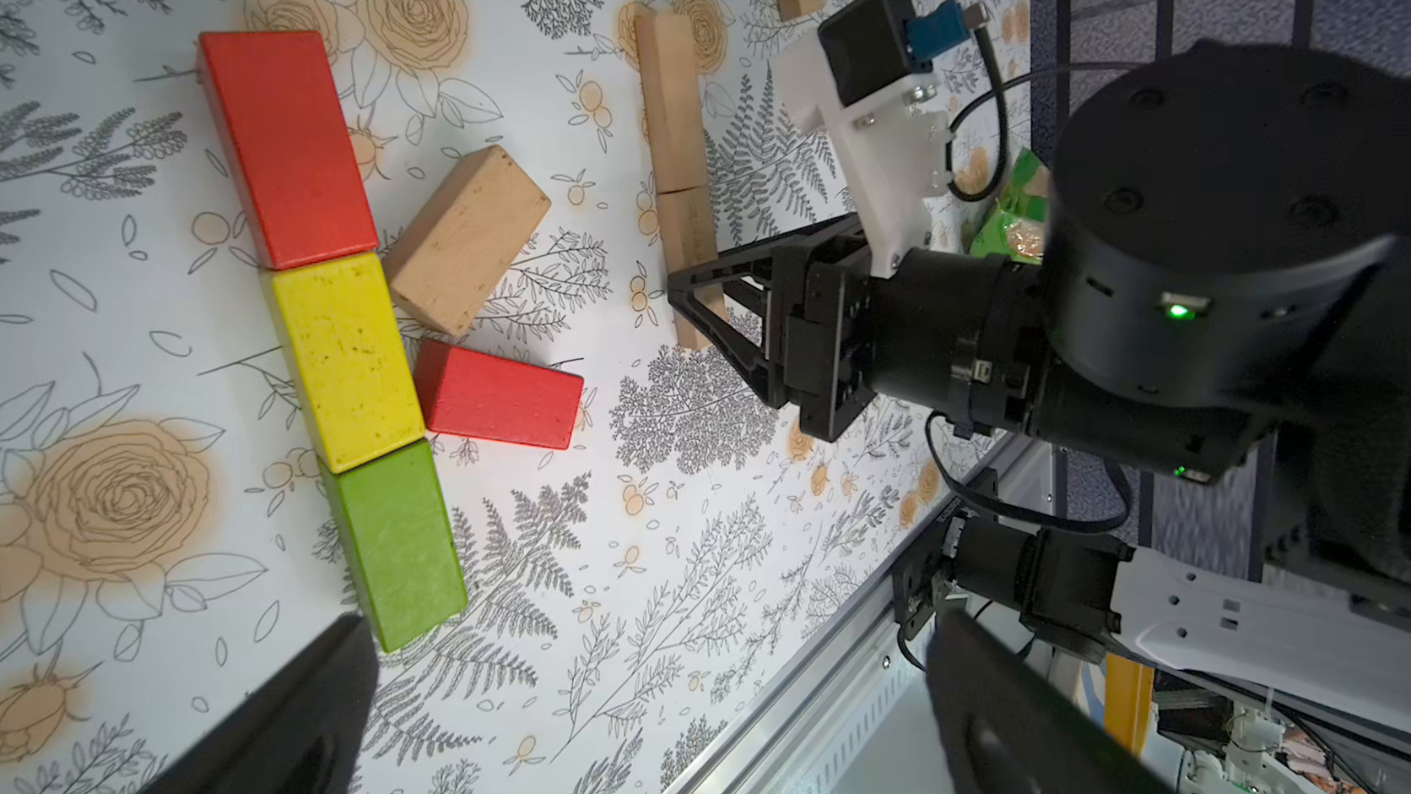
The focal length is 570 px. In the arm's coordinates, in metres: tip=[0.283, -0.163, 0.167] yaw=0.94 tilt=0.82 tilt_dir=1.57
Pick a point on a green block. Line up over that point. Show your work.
Green block: at (399, 542)
Going straight down, the gripper lands at: (405, 475)
Error right in the image ≈ -0.002 m
Error up in the image ≈ -0.021 m
Image right, in the arm's axes = (cos(yaw), sin(yaw)) = (cos(0.94), sin(0.94)) = (0.590, 0.808)
Image up, in the arm's axes = (-sin(yaw), cos(yaw)) = (-0.808, 0.590)
Move = error right · image right + error up · image up = -0.002 · (0.590, 0.808) + (-0.021) · (-0.808, 0.590) = (0.016, -0.014) m
New position = tip + move = (0.283, -0.163) + (0.016, -0.014) = (0.299, -0.177) m
Distance to move = √(0.016² + (-0.014)²) = 0.021 m
Already lined up (within 0.02 m)? 0.021 ≥ 0.02, so no
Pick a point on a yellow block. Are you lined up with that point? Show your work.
Yellow block: at (348, 358)
Going straight down, the gripper lands at: (405, 475)
Error right in the image ≈ -0.017 m
Error up in the image ≈ 0.037 m
Image right, in the arm's axes = (cos(yaw), sin(yaw)) = (cos(0.94), sin(0.94)) = (0.590, 0.808)
Image up, in the arm's axes = (-sin(yaw), cos(yaw)) = (-0.808, 0.590)
Move = error right · image right + error up · image up = -0.017 · (0.590, 0.808) + 0.037 · (-0.808, 0.590) = (-0.040, 0.008) m
New position = tip + move = (0.283, -0.163) + (-0.040, 0.008) = (0.243, -0.155) m
Distance to move = √((-0.040)² + 0.008²) = 0.041 m
Lined up (within 0.02 m)? 0.041 ≥ 0.02, so no
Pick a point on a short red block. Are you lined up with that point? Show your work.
Short red block: at (500, 393)
Going straight down, the gripper lands at: (405, 475)
Error right in the image ≈ 0.033 m
Error up in the image ≈ 0.022 m
Image right, in the arm's axes = (cos(yaw), sin(yaw)) = (cos(0.94), sin(0.94)) = (0.590, 0.808)
Image up, in the arm's axes = (-sin(yaw), cos(yaw)) = (-0.808, 0.590)
Move = error right · image right + error up · image up = 0.033 · (0.590, 0.808) + 0.022 · (-0.808, 0.590) = (0.002, 0.040) m
New position = tip + move = (0.283, -0.163) + (0.002, 0.040) = (0.285, -0.123) m
Distance to move = √(0.002² + 0.040²) = 0.040 m
Lined up (within 0.02 m)? 0.040 ≥ 0.02, so no
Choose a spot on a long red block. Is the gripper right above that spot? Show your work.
Long red block: at (284, 145)
Going straight down, the gripper lands at: (405, 475)
Error right in the image ≈ -0.033 m
Error up in the image ≈ 0.093 m
Image right, in the arm's axes = (cos(yaw), sin(yaw)) = (cos(0.94), sin(0.94)) = (0.590, 0.808)
Image up, in the arm's axes = (-sin(yaw), cos(yaw)) = (-0.808, 0.590)
Move = error right · image right + error up · image up = -0.033 · (0.590, 0.808) + 0.093 · (-0.808, 0.590) = (-0.095, 0.028) m
New position = tip + move = (0.283, -0.163) + (-0.095, 0.028) = (0.188, -0.135) m
Distance to move = √((-0.095)² + 0.028²) = 0.099 m
Lined up (within 0.02 m)? 0.099 ≥ 0.02, so no
